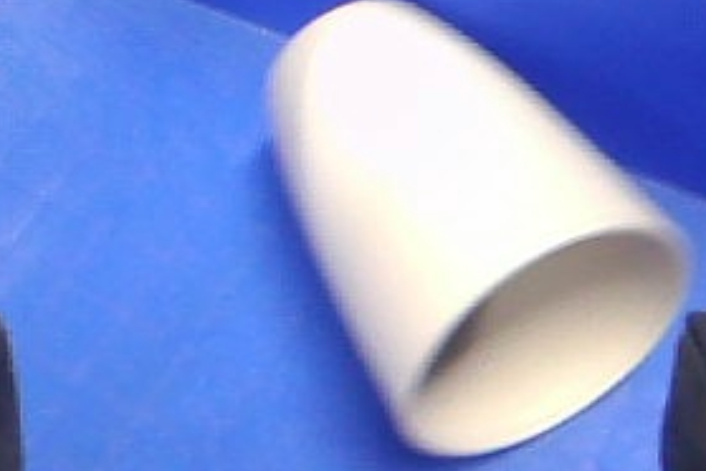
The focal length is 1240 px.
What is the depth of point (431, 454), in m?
0.31
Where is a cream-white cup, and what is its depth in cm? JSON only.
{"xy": [507, 274], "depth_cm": 26.0}
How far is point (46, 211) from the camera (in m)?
0.37
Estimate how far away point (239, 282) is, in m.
0.35
